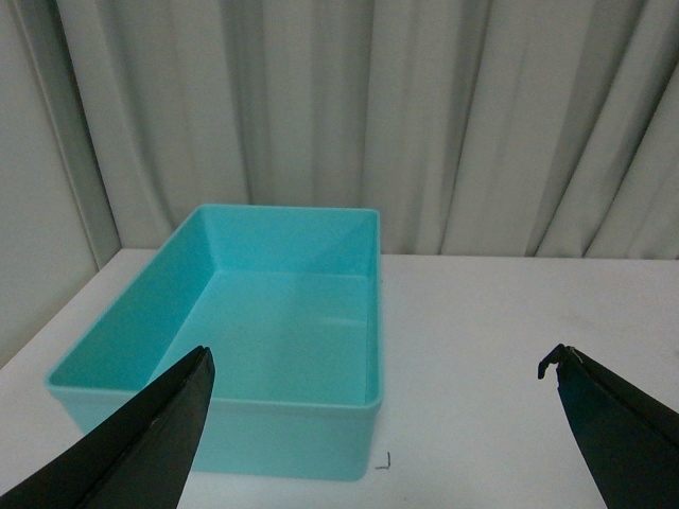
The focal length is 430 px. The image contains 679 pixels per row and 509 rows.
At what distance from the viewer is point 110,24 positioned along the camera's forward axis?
447mm

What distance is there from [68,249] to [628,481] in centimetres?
61.6

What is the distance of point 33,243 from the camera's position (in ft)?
1.59

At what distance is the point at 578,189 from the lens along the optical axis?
543 millimetres

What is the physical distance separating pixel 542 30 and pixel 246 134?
35.4 cm

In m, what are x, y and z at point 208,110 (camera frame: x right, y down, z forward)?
(-0.150, -0.172, 0.484)

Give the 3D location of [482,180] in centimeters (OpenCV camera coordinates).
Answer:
(18.1, -10.1, 53.4)

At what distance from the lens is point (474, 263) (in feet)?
2.09

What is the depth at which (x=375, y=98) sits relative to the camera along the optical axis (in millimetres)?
484

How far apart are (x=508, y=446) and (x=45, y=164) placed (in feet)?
1.91

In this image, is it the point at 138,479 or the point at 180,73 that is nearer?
the point at 138,479

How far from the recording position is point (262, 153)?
1.750 feet

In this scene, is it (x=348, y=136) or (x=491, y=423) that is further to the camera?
(x=348, y=136)

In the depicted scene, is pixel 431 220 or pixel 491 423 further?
pixel 431 220

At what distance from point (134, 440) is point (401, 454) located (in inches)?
13.24

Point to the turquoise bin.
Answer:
(319, 407)

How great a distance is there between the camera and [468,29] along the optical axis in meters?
0.45

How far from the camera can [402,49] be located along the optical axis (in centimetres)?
45.8
